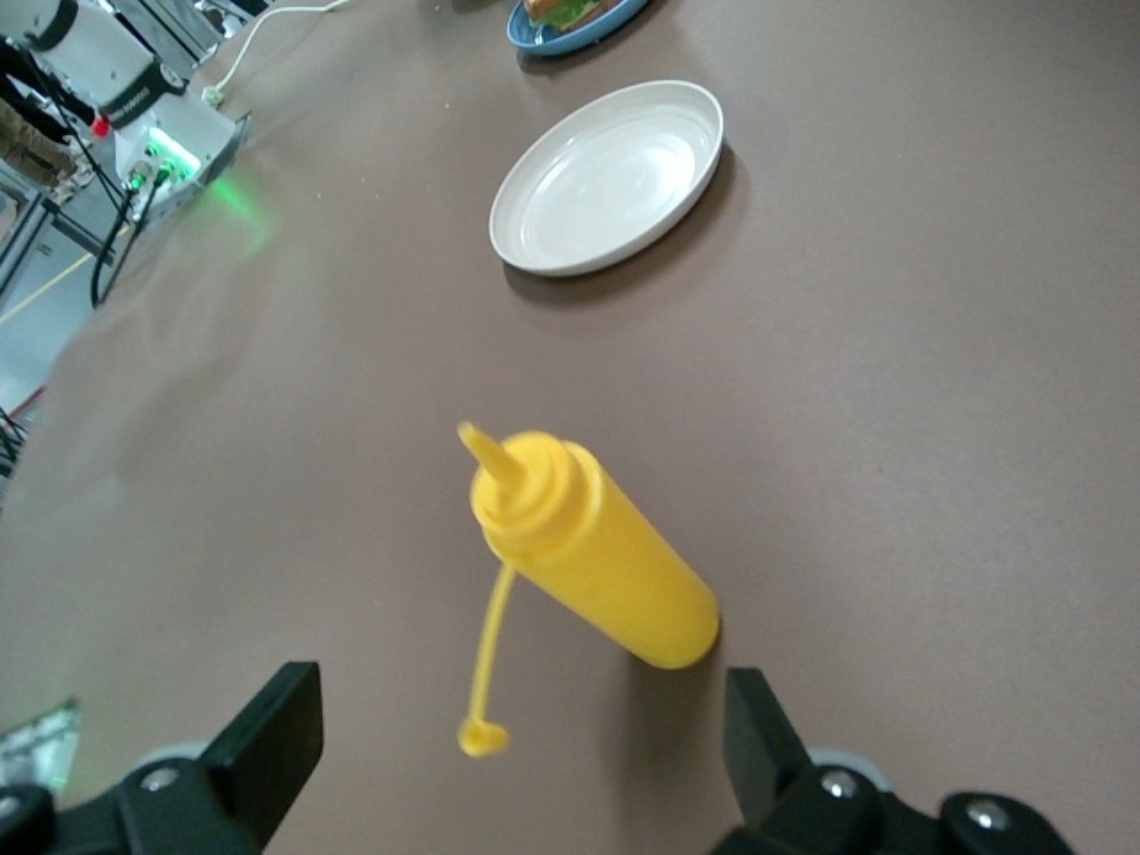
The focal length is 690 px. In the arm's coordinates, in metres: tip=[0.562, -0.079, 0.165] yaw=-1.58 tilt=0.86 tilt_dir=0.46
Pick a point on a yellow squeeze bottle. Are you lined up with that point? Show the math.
Yellow squeeze bottle: pixel (556, 517)
Where the gripper would land if lowered straight down: (737, 779)
Offset right in the picture ≈ -0.006 m
Offset up in the picture ≈ 0.058 m
Picture right, in the arm's axes = (cos(yaw), sin(yaw)) = (cos(-1.58), sin(-1.58)) = (-0.009, -1.000)
Picture up, in the arm's axes = (-sin(yaw), cos(yaw)) = (1.000, -0.009)
Move = offset right · picture right + offset up · picture up = -0.006 · (-0.009, -1.000) + 0.058 · (1.000, -0.009) = (0.058, 0.005) m
New position = tip + move = (0.562, -0.079) + (0.058, 0.005) = (0.620, -0.074) m
Distance to move = √(0.058² + 0.005²) = 0.058 m
Lined up (within 0.02 m)? 0.058 ≥ 0.02, so no
